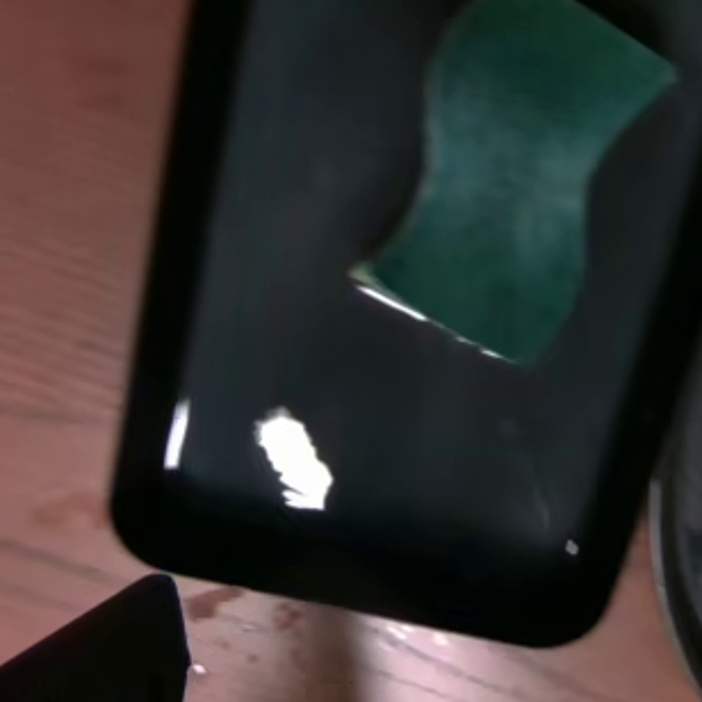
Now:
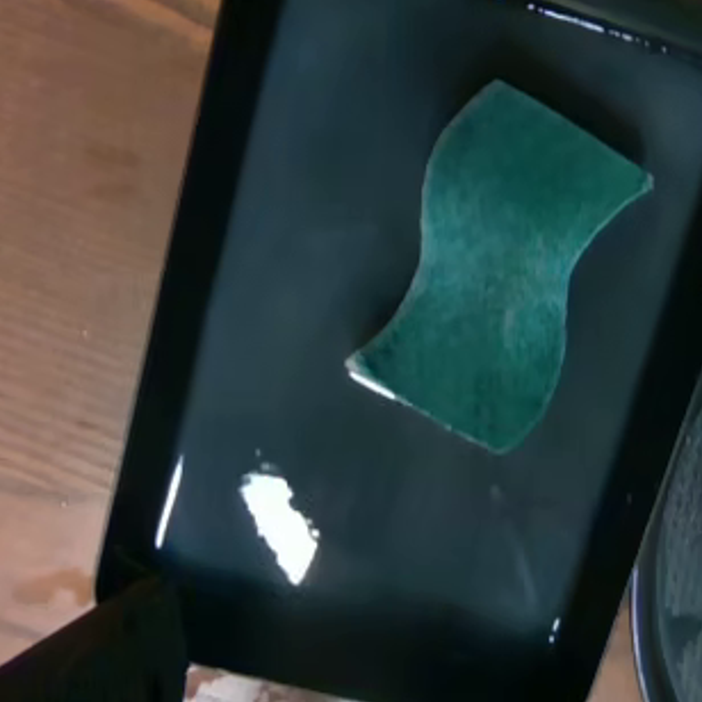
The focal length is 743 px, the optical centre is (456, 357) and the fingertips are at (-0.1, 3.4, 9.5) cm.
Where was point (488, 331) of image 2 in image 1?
[502, 238]
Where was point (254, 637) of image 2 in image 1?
[270, 558]
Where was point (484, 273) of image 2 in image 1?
[497, 176]
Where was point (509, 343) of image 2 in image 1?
[524, 250]
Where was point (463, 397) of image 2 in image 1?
[478, 308]
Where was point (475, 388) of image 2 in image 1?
[489, 299]
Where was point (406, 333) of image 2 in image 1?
[417, 243]
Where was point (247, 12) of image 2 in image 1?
out of view
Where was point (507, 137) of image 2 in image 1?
[519, 27]
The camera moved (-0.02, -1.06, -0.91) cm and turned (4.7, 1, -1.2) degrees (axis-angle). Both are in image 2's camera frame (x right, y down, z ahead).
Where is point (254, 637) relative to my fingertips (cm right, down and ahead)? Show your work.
In image 1: (270, 558)
Lens distortion: small, but there's too little parallax to triangulate reliably
Depth: about 29.2 cm
Right of the camera = (x - centre x) * depth / focal length = (254 - 456) * 29.2 / 743 = -7.9 cm
Down from the camera = (y - centre y) * depth / focal length = (637 - 357) * 29.2 / 743 = 11.0 cm
From the fingertips = (right, down, depth) - fingertips = (-7.9, 11.0, 29.2) - (-0.1, 3.4, 9.5) = (-7.8, 7.6, 19.7) cm
Would closing now pinch that exact spot? no
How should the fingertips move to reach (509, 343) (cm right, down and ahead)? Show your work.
In image 1: (524, 250)
Lens distortion: small
With the camera's turn undone = (524, 250) rotated by (-4.7, -1, 1.2) degrees = (512, 313)
Disparity in y = 313 - 343 = -30 px
Pixels from centre = 313 - 357 = -44 px
Depth = (focal length * move down - pixels from centre * move ahead) / disparity = (743 * (-1.06) - (-44) * (-0.91)) / (-30) = (-787.58 - 40.04) / (-30) = -827.62 / (-30) = 27.6 cm
Right of the camera = (x - centre x) * depth / focal length = (509 - 456) * 27.6 / 743 = 2.0 cm
Down from the camera = (y - centre y) * depth / focal length = (343 - 357) * 27.6 / 743 = -0.5 cm
From the fingertips = (right, down, depth) - fingertips = (2.0, -0.5, 27.6) - (-0.1, 3.4, 9.5) = (2.1, -3.9, 18.1) cm
Would closing now pinch that exact spot? no
